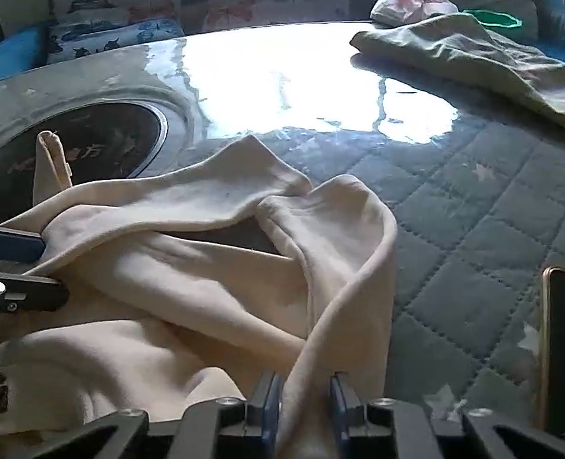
what is distance between the quilted round table at (511, 196) and the point at (3, 48) 189.6 centimeters
Please report the distance between the lens and the quilted round table at (511, 196). 30.2 centimeters
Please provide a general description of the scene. A crumpled cream-coloured cloth lies on a table whose grey surface has a quilted pattern with stars, and dark gripper fingers are visible along the bottom edge. A dark circular area is set into the table on the left, while another piece of cloth rests at the upper right. Bright light reflects off the glossy surface towards the back.
What's the depth to the point at (3, 48)? 144.5 centimeters
Looking at this photo, is the point at (133, 37) farther from the camera than the point at (191, 303)? Yes or no? Yes
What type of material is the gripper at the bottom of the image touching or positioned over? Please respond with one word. Fabric
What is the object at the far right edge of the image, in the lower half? It is a dark, flat object with a gold-coloured edge, resembling a smartphone.
